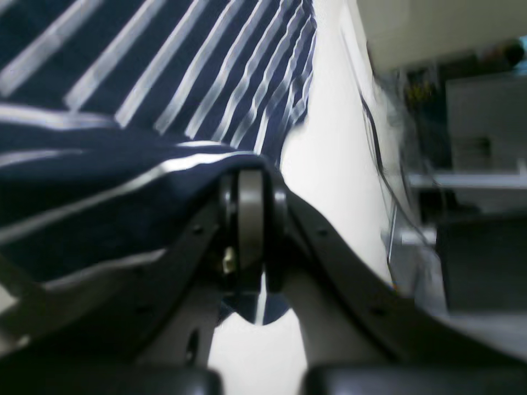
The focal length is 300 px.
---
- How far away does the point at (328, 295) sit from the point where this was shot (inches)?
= 2.6
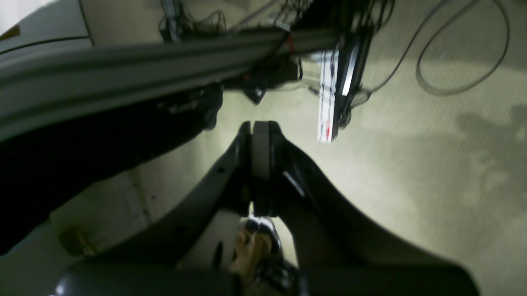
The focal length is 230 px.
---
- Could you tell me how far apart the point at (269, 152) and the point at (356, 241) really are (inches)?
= 2.0
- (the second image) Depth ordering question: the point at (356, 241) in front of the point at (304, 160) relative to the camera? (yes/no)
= Yes.
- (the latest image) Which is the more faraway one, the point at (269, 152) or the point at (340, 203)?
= point at (269, 152)
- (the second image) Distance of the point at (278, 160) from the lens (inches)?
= 3.7
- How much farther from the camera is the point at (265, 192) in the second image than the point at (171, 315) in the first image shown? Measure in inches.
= 1.6
